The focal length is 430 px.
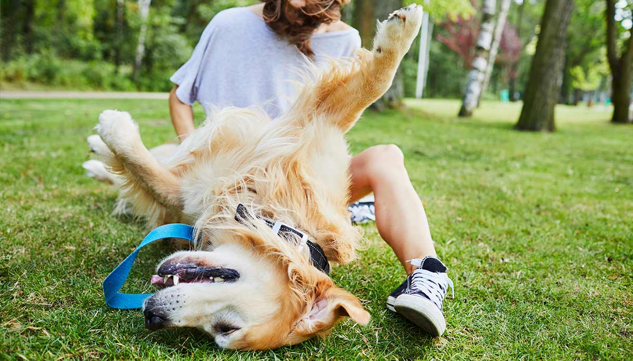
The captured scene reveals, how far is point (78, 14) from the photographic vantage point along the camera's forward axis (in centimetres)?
1644

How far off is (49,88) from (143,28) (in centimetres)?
569

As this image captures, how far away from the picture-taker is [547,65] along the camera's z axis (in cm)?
1006

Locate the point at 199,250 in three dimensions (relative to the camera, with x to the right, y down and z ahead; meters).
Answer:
(-0.57, 0.34, 2.10)

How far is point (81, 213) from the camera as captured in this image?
3268mm

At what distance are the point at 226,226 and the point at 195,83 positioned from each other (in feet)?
4.91

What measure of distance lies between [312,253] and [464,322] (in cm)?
87

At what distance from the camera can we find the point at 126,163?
251cm

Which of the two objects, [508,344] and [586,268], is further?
[586,268]

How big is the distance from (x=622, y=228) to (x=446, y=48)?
4221 centimetres

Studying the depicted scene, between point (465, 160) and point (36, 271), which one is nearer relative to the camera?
point (36, 271)

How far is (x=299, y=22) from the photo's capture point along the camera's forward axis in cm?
298

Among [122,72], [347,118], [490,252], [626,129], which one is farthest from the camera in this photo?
[122,72]

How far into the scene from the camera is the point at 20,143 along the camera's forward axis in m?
5.73

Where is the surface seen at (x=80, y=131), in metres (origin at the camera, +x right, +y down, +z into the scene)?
(-3.92, -0.81, 7.17)

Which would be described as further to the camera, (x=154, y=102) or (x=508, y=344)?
(x=154, y=102)

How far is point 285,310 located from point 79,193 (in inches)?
108

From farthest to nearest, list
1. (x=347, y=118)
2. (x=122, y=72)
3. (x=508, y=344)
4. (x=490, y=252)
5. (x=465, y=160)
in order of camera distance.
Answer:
(x=122, y=72), (x=465, y=160), (x=490, y=252), (x=347, y=118), (x=508, y=344)

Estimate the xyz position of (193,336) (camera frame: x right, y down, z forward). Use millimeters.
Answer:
(-544, 690, 1904)

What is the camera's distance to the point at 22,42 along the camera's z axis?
57.8ft

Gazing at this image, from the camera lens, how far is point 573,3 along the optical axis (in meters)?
9.91

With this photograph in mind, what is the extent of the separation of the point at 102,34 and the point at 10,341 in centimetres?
2391

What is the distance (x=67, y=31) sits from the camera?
2116 cm
